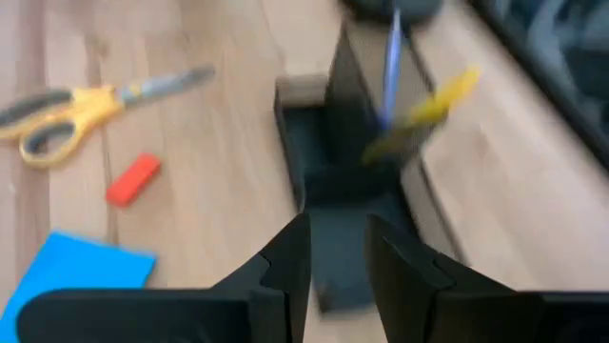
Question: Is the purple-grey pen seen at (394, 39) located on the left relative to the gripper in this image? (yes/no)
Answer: no

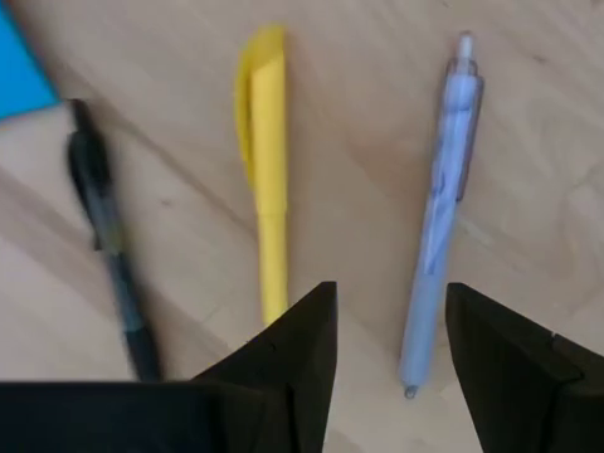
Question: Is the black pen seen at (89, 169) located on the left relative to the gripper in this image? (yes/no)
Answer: yes

